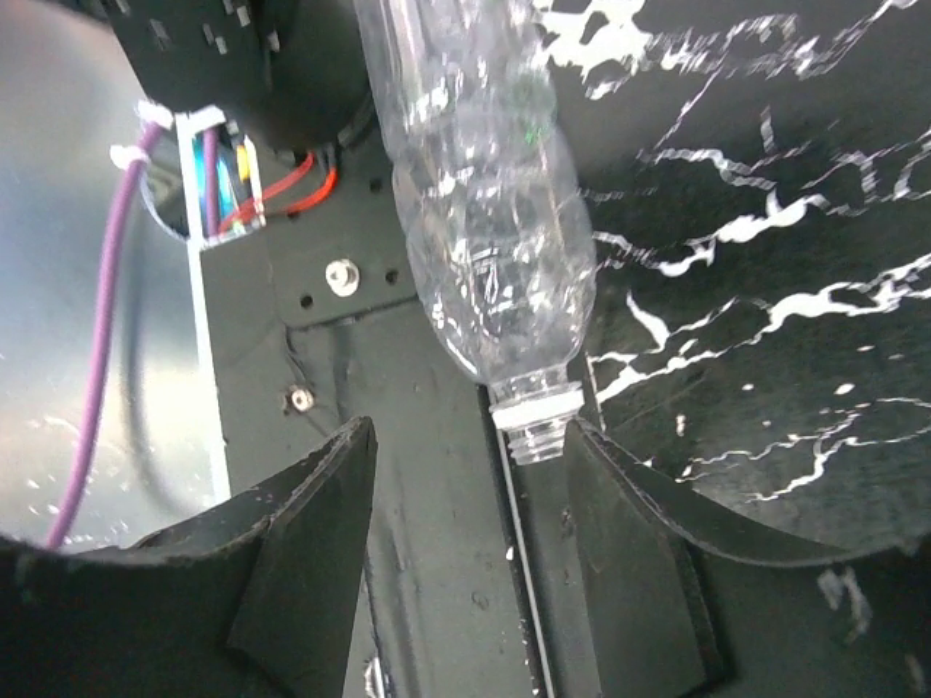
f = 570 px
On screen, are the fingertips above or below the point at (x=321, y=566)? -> Above.
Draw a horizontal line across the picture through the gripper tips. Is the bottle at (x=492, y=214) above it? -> Yes.
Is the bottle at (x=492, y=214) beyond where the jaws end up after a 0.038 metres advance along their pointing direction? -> Yes.
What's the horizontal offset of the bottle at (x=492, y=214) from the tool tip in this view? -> 0.009 metres right.
